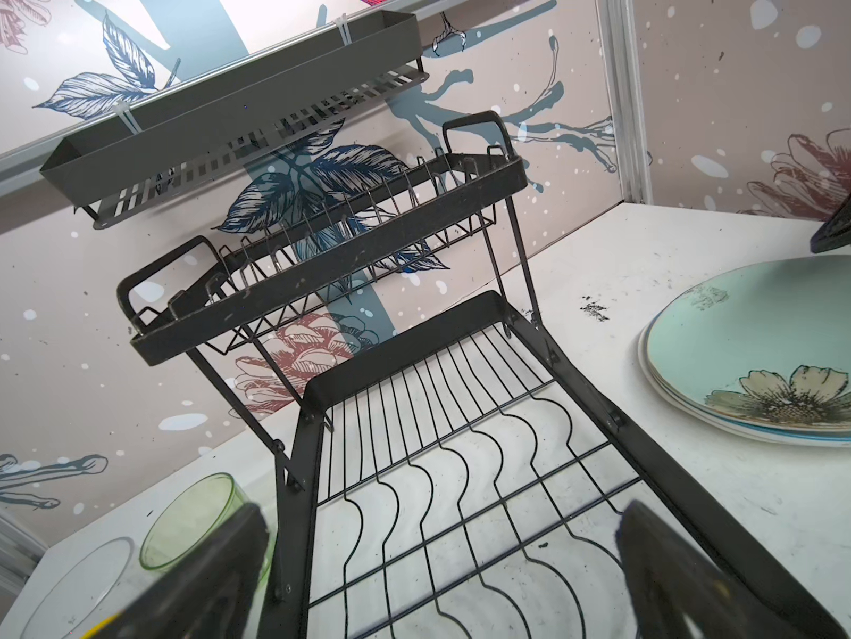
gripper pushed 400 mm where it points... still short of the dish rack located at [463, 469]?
No.
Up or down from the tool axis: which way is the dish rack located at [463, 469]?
Down.
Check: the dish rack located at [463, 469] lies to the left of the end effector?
No.
